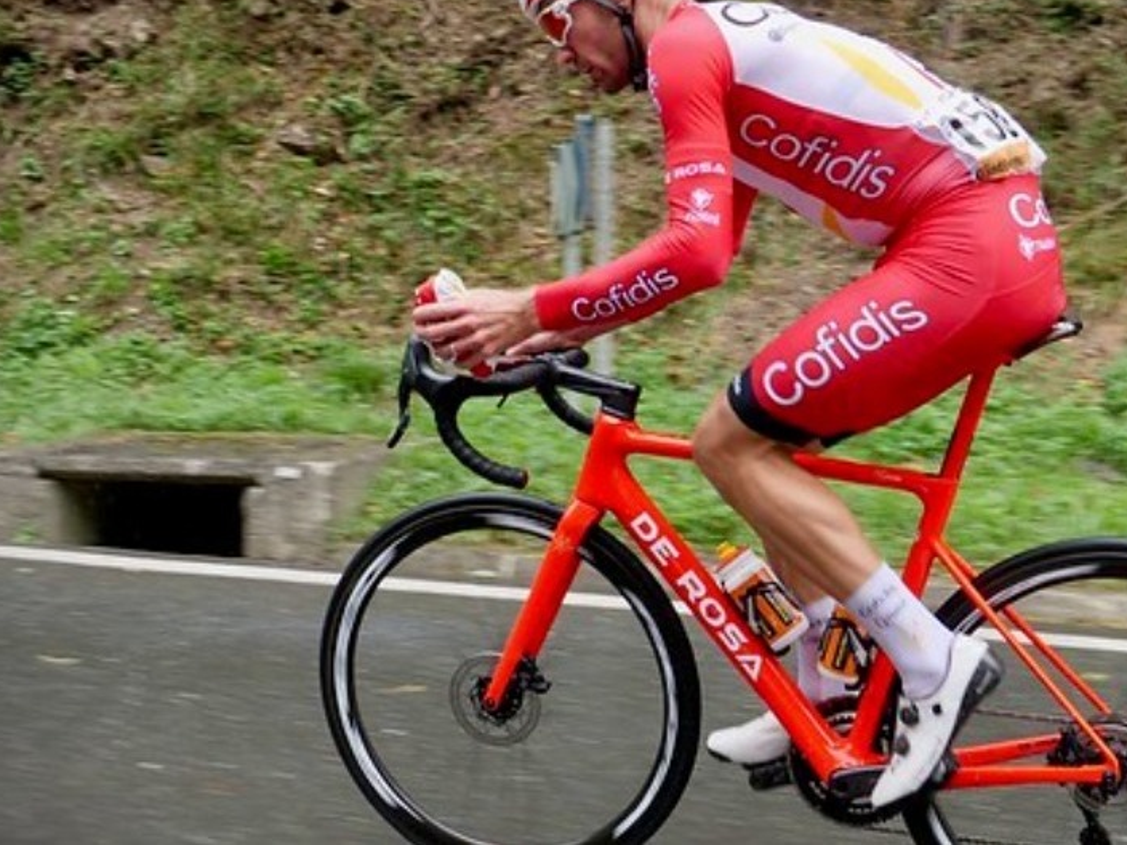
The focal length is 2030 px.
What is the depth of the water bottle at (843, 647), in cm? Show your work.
Edge pixels: (851, 615), (821, 676)
Real size ≈ 13.5 cm
Size in pixels = √((851 - 821)² + (676 - 615)²) = 68 px
Depth = focal length · real size / size in pixels = 2030 · 13.5 / 68 = 403.0 cm
